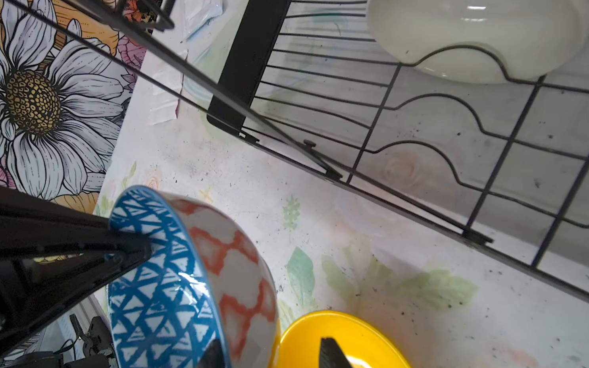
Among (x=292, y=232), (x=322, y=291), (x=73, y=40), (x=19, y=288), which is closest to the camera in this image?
(x=19, y=288)

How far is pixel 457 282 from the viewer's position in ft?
0.673

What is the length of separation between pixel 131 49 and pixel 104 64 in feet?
0.211

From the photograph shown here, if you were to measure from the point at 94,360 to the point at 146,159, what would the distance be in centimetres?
29.6

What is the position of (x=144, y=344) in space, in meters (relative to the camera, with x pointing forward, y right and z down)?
(0.144, -0.088, 0.088)

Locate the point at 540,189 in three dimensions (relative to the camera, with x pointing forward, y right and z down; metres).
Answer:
(0.193, 0.162, 0.004)

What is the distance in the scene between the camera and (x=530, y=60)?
0.599 feet

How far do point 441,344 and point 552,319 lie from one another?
0.218 ft

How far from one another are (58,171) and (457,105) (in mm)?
683

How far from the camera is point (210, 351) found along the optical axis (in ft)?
0.262

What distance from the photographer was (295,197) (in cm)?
28.9

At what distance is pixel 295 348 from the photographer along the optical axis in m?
0.204

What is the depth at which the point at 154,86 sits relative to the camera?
0.483 metres

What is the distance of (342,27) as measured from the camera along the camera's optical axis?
29.7cm

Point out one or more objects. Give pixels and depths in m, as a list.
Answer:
- yellow bowl (397,364): 0.168 m

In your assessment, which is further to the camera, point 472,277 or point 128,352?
point 472,277

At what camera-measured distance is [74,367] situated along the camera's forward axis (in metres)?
0.307

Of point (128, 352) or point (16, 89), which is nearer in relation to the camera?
point (128, 352)
